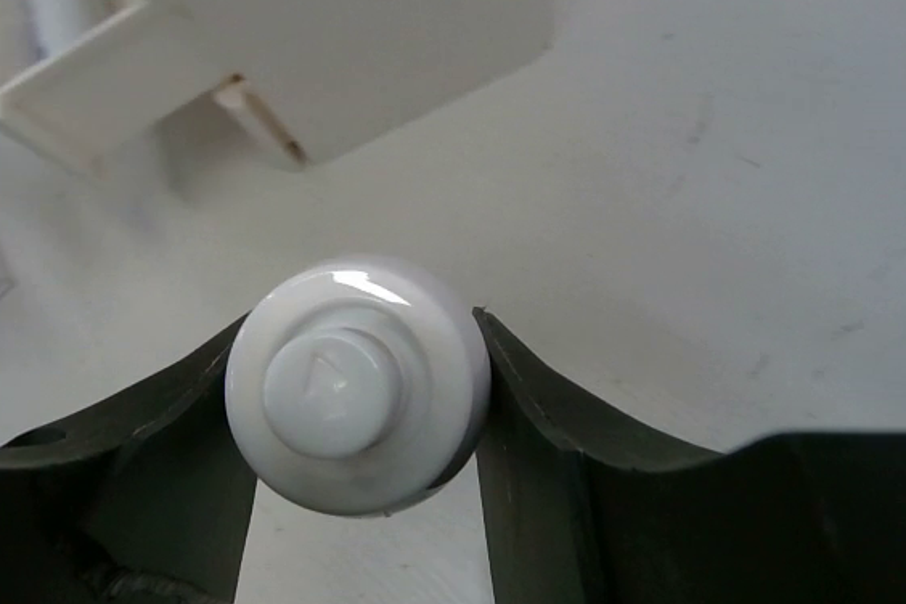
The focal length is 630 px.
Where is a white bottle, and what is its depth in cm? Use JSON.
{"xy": [359, 373], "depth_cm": 9.8}
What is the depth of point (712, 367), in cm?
30.3
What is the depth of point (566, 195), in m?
0.36
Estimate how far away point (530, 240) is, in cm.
35.6
